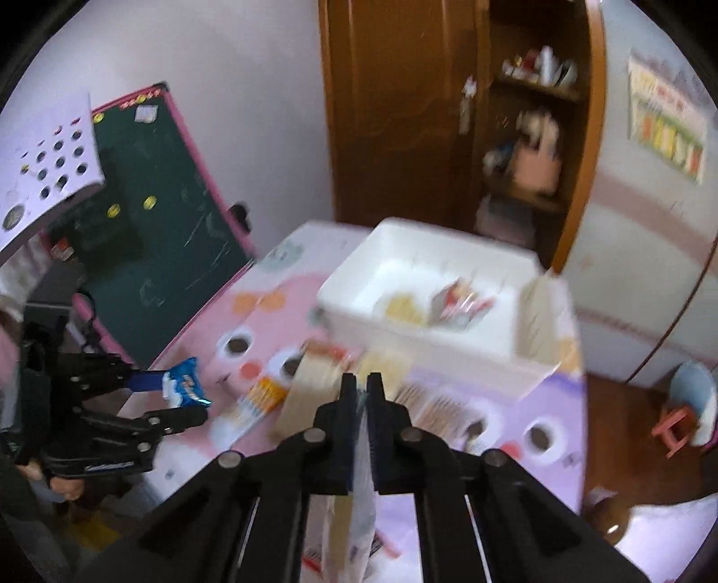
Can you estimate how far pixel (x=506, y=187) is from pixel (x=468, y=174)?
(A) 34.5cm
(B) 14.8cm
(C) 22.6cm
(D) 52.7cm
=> D
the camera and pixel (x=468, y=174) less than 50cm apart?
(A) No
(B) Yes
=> A
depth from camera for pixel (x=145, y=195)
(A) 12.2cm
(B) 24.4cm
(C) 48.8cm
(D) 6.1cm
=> C
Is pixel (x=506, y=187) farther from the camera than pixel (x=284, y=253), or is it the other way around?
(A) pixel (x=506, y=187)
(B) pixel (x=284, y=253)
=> A
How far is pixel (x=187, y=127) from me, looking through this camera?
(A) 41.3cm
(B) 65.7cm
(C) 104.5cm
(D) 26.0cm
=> B
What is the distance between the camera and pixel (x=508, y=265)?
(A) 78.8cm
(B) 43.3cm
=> B
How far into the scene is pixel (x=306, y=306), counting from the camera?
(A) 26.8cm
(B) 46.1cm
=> B
